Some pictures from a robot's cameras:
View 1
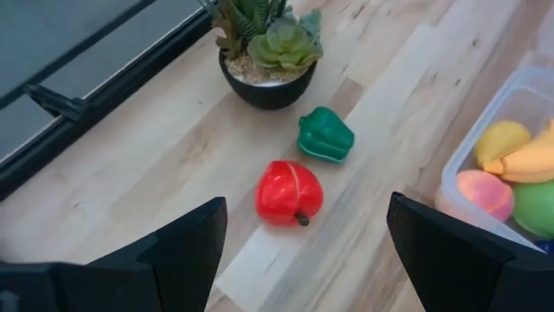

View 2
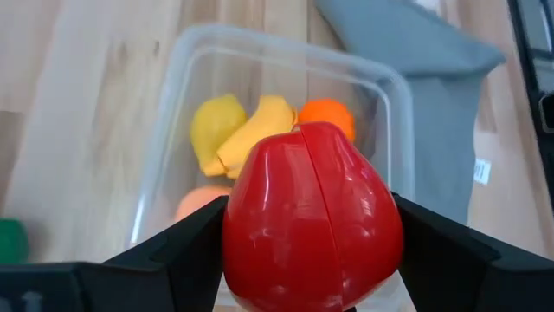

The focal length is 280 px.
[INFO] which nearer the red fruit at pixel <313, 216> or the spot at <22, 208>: The red fruit at pixel <313, 216>.
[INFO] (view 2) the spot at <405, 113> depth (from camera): 202 mm.
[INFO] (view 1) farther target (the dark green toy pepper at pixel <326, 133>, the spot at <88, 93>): The spot at <88, 93>.
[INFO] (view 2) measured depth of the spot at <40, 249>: 190 mm.
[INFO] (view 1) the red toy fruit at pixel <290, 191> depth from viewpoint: 229 mm.
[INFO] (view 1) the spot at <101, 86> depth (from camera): 323 mm.
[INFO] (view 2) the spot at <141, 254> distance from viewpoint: 63 mm.
